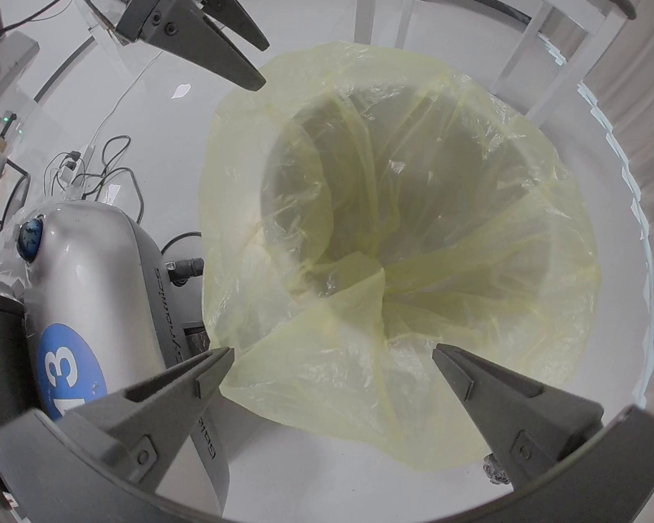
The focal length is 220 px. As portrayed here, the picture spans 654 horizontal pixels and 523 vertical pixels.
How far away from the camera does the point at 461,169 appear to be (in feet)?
0.591

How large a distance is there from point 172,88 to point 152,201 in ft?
1.509

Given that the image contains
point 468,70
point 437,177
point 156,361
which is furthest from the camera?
point 468,70

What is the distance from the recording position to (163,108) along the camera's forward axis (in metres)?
0.468

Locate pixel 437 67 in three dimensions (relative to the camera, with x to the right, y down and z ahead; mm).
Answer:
(100, -171, 135)

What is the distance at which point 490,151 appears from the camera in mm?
148

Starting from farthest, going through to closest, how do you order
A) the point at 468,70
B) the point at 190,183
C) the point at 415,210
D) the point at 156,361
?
the point at 468,70
the point at 190,183
the point at 415,210
the point at 156,361

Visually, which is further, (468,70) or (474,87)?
(468,70)

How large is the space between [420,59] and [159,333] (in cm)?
31.7

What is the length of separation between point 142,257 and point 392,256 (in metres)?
0.286

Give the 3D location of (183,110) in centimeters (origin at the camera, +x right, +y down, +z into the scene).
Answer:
(-41.2, -41.7, 45.9)

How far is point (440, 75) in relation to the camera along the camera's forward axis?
0.137 metres

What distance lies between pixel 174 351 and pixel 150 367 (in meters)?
0.027

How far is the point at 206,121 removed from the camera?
443mm

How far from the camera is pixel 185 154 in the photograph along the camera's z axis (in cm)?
42.2

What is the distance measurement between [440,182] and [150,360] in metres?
0.303

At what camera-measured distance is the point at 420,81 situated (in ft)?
0.457

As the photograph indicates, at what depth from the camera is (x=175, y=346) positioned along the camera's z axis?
15.2cm

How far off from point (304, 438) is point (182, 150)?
64.6 centimetres

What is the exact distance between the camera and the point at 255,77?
9.6 cm

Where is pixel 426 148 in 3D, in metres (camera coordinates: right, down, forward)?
(0.098, -0.109, 0.183)

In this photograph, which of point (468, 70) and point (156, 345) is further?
point (468, 70)

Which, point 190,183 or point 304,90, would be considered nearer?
point 304,90
